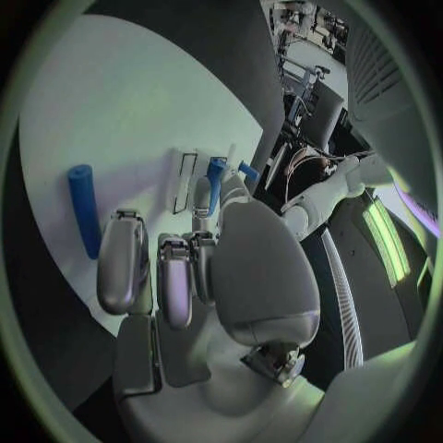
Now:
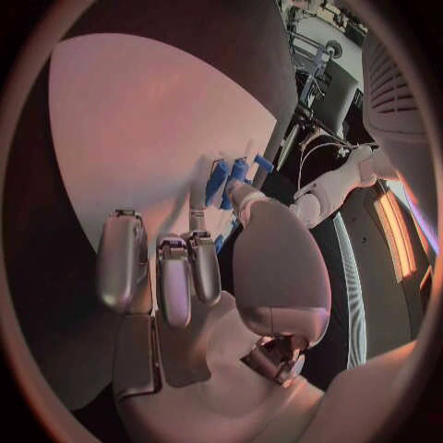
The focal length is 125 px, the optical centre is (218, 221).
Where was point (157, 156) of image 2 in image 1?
[123, 137]
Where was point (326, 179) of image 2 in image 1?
[313, 191]
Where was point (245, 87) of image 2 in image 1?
[227, 84]
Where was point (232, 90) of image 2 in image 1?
[212, 84]
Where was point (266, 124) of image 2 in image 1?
[252, 132]
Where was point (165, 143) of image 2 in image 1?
[133, 124]
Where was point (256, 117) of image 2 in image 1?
[240, 120]
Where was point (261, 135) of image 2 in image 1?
[246, 142]
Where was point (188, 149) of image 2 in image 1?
[160, 138]
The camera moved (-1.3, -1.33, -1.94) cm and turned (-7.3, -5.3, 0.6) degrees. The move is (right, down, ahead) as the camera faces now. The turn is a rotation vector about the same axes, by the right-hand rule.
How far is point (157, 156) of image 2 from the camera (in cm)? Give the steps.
Same point in image 1: (123, 137)
Lens distortion: too large to triangulate
Estimated depth ~ 7.9 cm
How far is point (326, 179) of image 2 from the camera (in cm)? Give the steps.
Same point in image 1: (313, 191)
Lens distortion: too large to triangulate
Estimated depth ~ 30.9 cm
